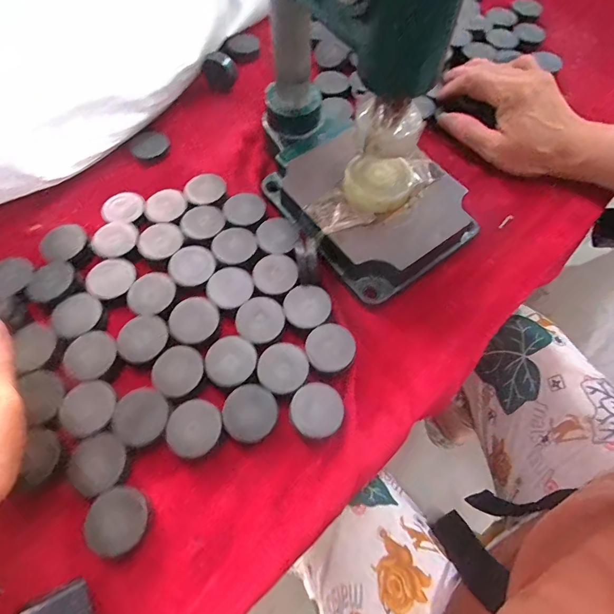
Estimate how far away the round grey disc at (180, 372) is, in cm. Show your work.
Edge pixels: (177, 345), (177, 399)
Actual span ≈ 3.4 cm
Span in pixels = 399 - 345 = 54 px
Focal length ≈ 400 px
Distance from the camera = focal length * actual span / span in pixels = 400 * 3.4 / 54 = 25.2 cm
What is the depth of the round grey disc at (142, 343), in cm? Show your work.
Edge pixels: (116, 339), (168, 339)
Actual span ≈ 3.5 cm
Span in pixels = 168 - 116 = 52 px
Distance from the camera = focal length * actual span / span in pixels = 400 * 3.5 / 52 = 26.9 cm
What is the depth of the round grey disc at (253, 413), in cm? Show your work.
Edge pixels: (250, 383), (250, 444)
Actual span ≈ 3.7 cm
Span in pixels = 444 - 383 = 61 px
Distance from the camera = focal length * actual span / span in pixels = 400 * 3.7 / 61 = 24.3 cm
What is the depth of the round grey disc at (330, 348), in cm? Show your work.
Edge pixels: (304, 348), (356, 348)
Actual span ≈ 3.4 cm
Span in pixels = 356 - 304 = 52 px
Distance from the camera = focal length * actual span / span in pixels = 400 * 3.4 / 52 = 26.2 cm
